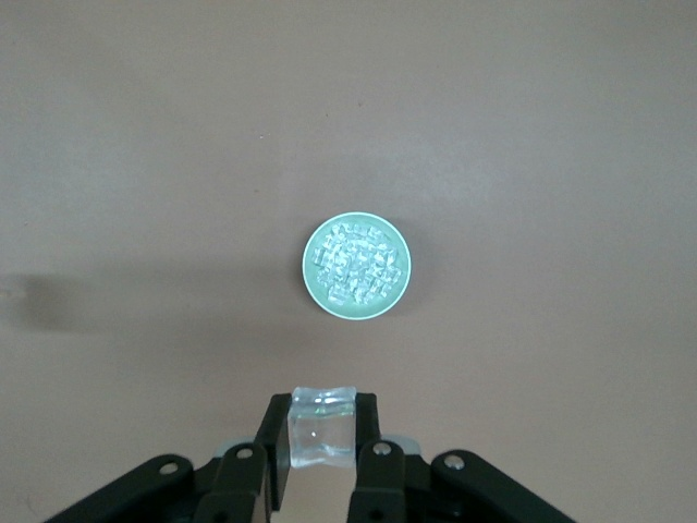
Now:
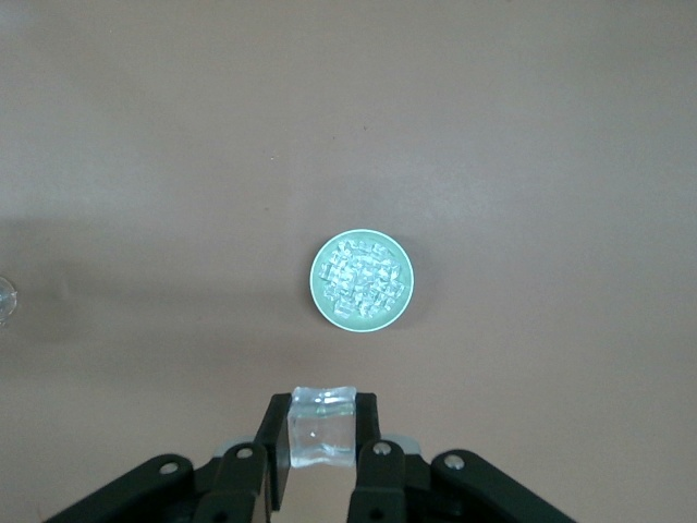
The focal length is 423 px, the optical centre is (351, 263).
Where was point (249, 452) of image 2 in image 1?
on the gripper
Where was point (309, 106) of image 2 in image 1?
[300, 80]
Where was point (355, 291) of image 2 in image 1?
[350, 277]
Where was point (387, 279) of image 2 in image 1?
[383, 264]
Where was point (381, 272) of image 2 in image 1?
[377, 257]
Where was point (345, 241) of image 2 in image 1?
[339, 224]
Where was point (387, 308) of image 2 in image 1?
[383, 295]
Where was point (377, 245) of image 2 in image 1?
[372, 229]
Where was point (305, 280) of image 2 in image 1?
[297, 265]
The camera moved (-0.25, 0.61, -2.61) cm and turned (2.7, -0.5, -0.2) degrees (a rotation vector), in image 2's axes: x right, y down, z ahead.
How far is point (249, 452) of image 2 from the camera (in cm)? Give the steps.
Same point in image 1: it moves with the camera, so can't triangulate
Estimated depth ≈ 11.5 cm
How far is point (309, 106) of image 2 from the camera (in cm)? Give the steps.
Same point in image 1: (300, 80)
Lens distortion: small
Without the rotation = (300, 80) rotated by (-2.7, 0.5, 0.2) degrees = (305, 103)
Disparity in x = 305 − 309 = -4 px, too small to triangulate
Estimated depth ≈ 58.7 cm
